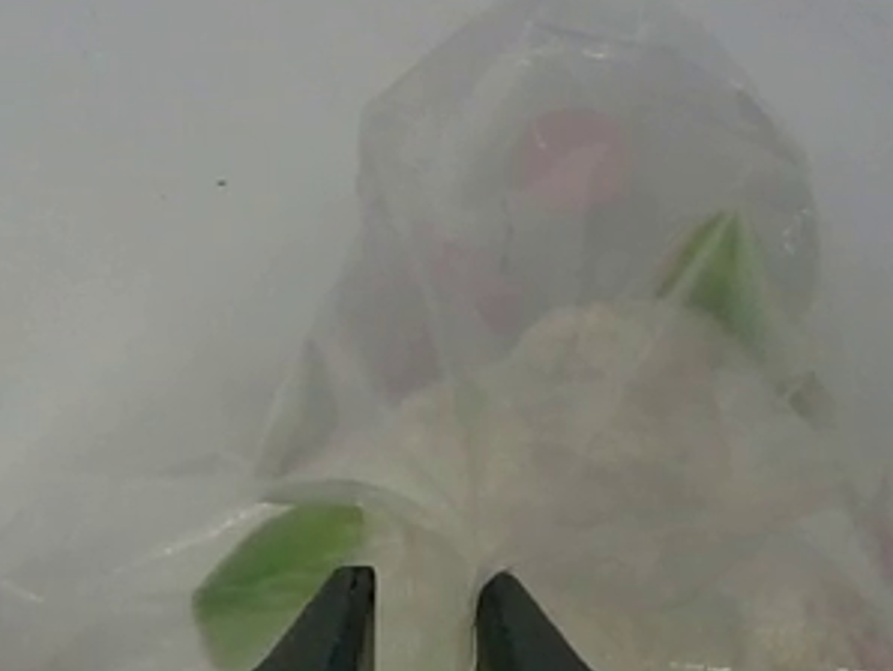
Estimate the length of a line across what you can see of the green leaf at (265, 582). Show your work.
Actual span ~ 5.7 cm
Edge pixels: (207, 645), (336, 507)
Span in the image = sqrt((336 - 207)**2 + (645 - 507)**2) = 189 px
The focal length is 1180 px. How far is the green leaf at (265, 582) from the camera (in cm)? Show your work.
Distance from the camera = focal length * actual span / span in the image = 1180 * 5.7 / 189 = 35.6 cm
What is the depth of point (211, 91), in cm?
36.9
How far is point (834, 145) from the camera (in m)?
0.304
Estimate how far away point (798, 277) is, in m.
0.303
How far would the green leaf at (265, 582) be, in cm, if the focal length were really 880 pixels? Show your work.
Distance from the camera = focal length * actual span / span in the image = 880 * 5.7 / 189 = 26.5 cm
